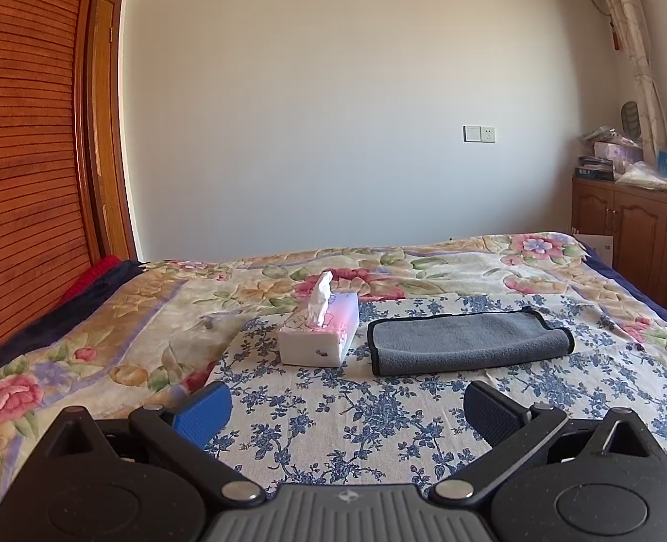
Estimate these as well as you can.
Prompt: Estimate, in the real 3D scene, the distance from the spot at column 513, row 172 to the spot at column 45, row 344. A rough figure will do.
Response: The spot at column 513, row 172 and the spot at column 45, row 344 are 1841 mm apart.

Prompt: How far from the camera would you say the spot at column 231, row 86 is? A rough figure will do.
Response: The estimated depth of the spot at column 231, row 86 from the camera is 1502 mm.

Prompt: The spot at column 513, row 172 or the flowered bedspread at column 104, row 333: which one is nearer the camera?
Response: When the spot at column 513, row 172 and the flowered bedspread at column 104, row 333 are compared by distance to the camera, the closer is the flowered bedspread at column 104, row 333.

Prompt: What's the depth to the tissue box at column 320, row 333? A rough figure will do.
Response: The tissue box at column 320, row 333 lies at roughly 436 mm from the camera.

Prompt: Which is nearer to the camera, would you say: the blue-flowered cloth at column 347, row 416 or the spot at column 273, row 342?
Response: In the comparison between the blue-flowered cloth at column 347, row 416 and the spot at column 273, row 342, the closer to the camera is the blue-flowered cloth at column 347, row 416.

Prompt: Distance of the flowered bedspread at column 104, row 333 relative to the spot at column 238, row 435? A rough figure will do.
Response: A string stretched from the spot at column 238, row 435 to the flowered bedspread at column 104, row 333 would measure 408 mm.

Prompt: Estimate the distance from the camera to the spot at column 45, row 344. A rough figure will do.
Response: In camera coordinates, the spot at column 45, row 344 has a depth of 468 mm.

